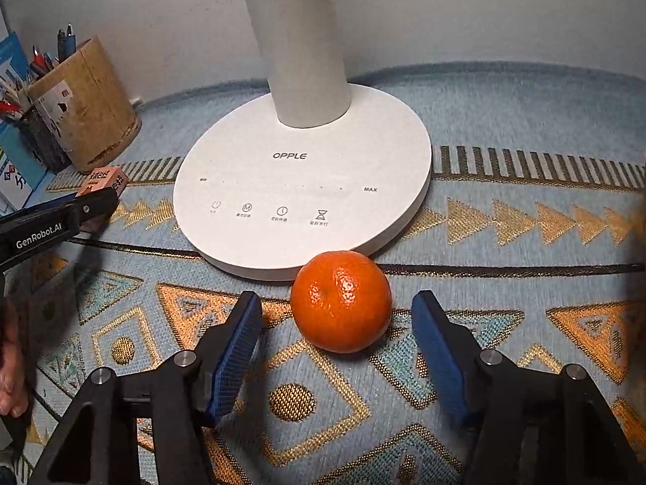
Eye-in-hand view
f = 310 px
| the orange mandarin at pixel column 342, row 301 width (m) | 0.036 |
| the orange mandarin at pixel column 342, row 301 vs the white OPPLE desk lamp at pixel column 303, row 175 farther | white OPPLE desk lamp |
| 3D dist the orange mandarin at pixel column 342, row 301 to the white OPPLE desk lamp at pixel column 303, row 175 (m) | 0.082 |
